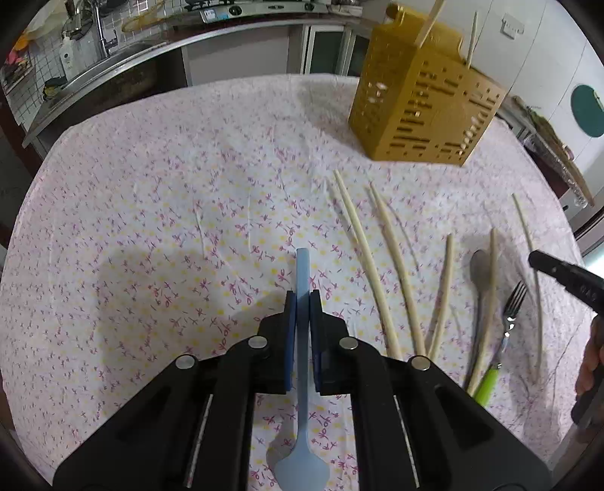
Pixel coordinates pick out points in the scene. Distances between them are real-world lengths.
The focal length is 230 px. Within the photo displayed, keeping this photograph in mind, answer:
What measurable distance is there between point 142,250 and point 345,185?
17.8 cm

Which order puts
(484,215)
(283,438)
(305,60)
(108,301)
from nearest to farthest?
(283,438) < (108,301) < (484,215) < (305,60)

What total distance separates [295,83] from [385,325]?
0.327m

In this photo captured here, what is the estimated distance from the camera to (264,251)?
16.1 cm

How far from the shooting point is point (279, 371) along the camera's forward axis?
0.214 feet

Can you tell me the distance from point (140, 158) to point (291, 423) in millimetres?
271

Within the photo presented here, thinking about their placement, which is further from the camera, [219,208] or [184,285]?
[219,208]

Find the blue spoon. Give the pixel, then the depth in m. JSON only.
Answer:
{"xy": [302, 272], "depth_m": 0.138}

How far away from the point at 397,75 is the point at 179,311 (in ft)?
0.803

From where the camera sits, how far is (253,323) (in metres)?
0.138

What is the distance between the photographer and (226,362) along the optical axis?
2.55 inches

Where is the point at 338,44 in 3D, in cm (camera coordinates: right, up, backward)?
(19.9, 109.4, -94.4)

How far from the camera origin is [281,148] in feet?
0.690

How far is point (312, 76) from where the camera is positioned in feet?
1.000

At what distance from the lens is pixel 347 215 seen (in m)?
0.185

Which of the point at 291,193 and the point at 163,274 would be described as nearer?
the point at 163,274

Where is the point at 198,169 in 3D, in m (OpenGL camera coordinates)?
(-0.093, 0.065, -0.189)

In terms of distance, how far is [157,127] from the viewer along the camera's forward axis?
218 mm
